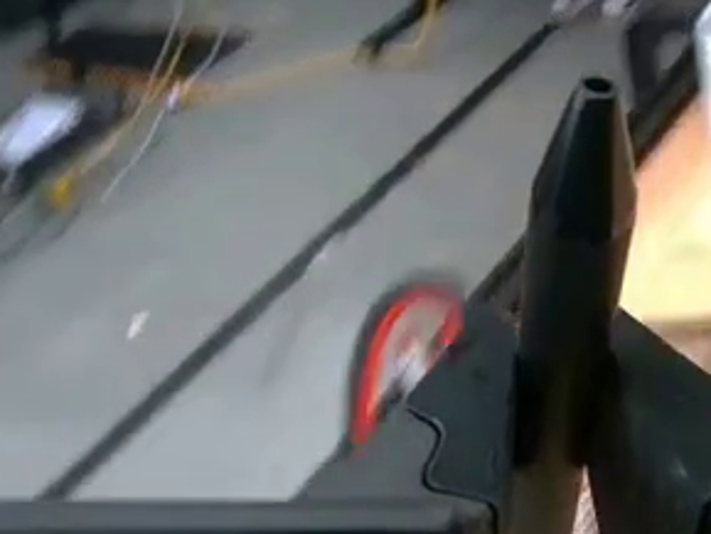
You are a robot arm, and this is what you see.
What's the distance from my viewpoint to pixel [52, 422]? Round it.
That's 6 feet.

Estimate depth: pixel [498, 203]. Round it.
Its depth is about 6 feet.

Length of the straight line joining pixel [397, 104] and the black pen located at [581, 222]? Round it.
Estimated: 8 feet.

Depth of pixel [30, 124] from the viewer? Round it.
About 11 feet.

